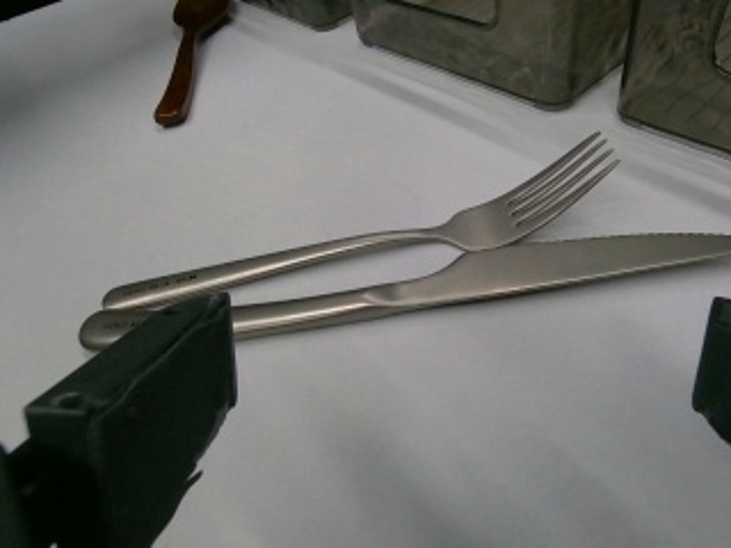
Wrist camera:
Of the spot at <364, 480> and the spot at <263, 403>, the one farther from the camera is the spot at <263, 403>.
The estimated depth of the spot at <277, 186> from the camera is 22.6 centimeters.
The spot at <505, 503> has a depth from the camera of 11.9 centimeters.
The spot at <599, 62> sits 21.6 centimeters from the camera.
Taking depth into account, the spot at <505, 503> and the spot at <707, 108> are 16.0 centimeters apart.
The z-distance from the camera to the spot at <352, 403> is 14.8 centimeters.
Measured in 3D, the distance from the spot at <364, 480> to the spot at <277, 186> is 13.9 centimeters.
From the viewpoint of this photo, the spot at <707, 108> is 17.3 centimeters away.
